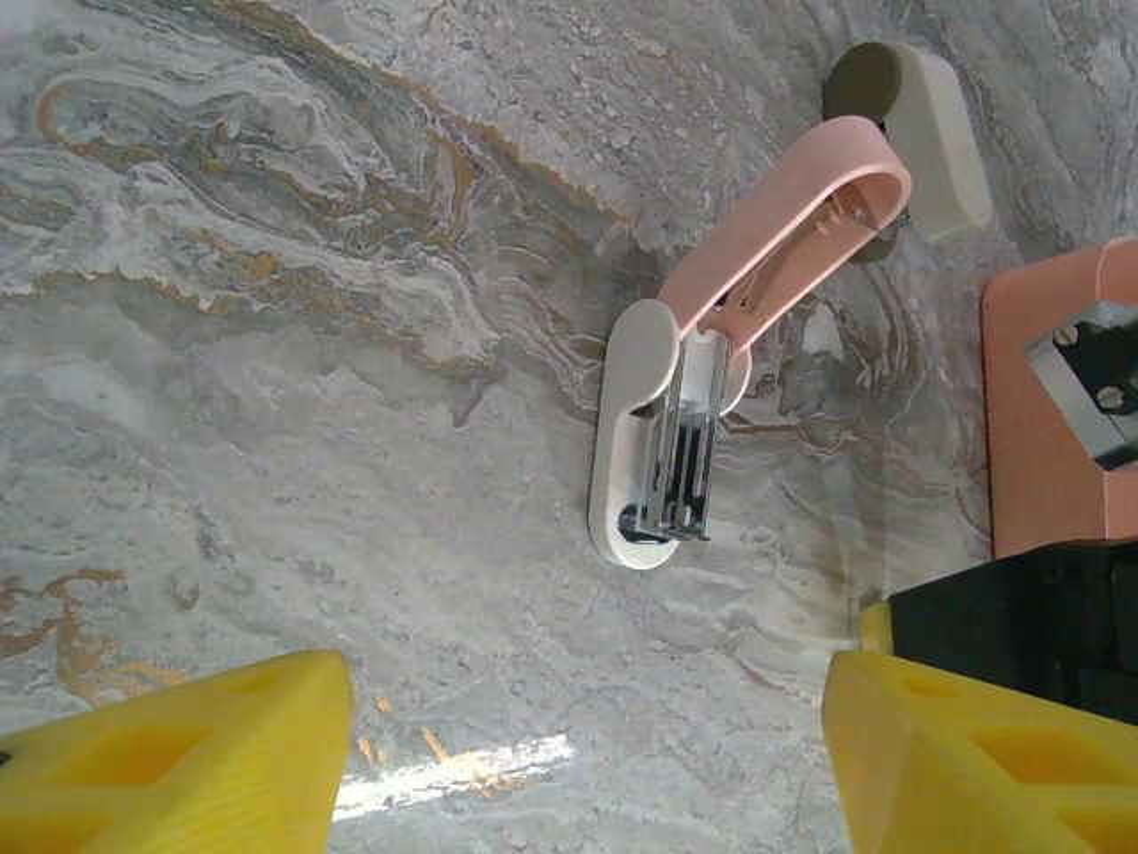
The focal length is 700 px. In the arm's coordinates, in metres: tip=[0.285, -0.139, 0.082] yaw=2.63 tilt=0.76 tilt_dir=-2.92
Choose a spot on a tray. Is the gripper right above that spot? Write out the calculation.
Tray: at (1049, 445)
Where the gripper would land: (400, 600)
Gap right in the image: about 0.253 m
Gap up in the image: about 0.034 m
Image right, in the arm's axes = (cos(yaw), sin(yaw)) = (cos(2.63), sin(2.63)) = (-0.872, 0.490)
Image up, in the arm's axes = (-sin(yaw), cos(yaw)) = (-0.490, -0.872)
Move = gap right * image right + gap up * image up = 0.253 * (-0.872, 0.490) + 0.034 * (-0.490, -0.872) = (-0.237, 0.094) m
New position = tip + move = (0.285, -0.139) + (-0.237, 0.094) = (0.048, -0.045) m
Distance to move = sqrt((-0.237)^2 + 0.094^2) = 0.255 m
Lined up (within 0.02 m)? 0.255 >= 0.02, so no
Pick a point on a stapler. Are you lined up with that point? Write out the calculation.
Stapler: at (648, 445)
Where the gripper would land: (400, 600)
Gap right in the image: about 0.059 m
Gap up in the image: about 0.033 m
Image right, in the arm's axes = (cos(yaw), sin(yaw)) = (cos(2.63), sin(2.63)) = (-0.872, 0.490)
Image up, in the arm's axes = (-sin(yaw), cos(yaw)) = (-0.490, -0.872)
Move = gap right * image right + gap up * image up = 0.059 * (-0.872, 0.490) + 0.033 * (-0.490, -0.872) = (-0.068, 0.000) m
New position = tip + move = (0.285, -0.139) + (-0.068, 0.000) = (0.217, -0.139) m
Distance to move = sqrt((-0.068)^2 + 0.000^2) = 0.068 m
Lined up (within 0.02 m)? 0.068 >= 0.02, so no
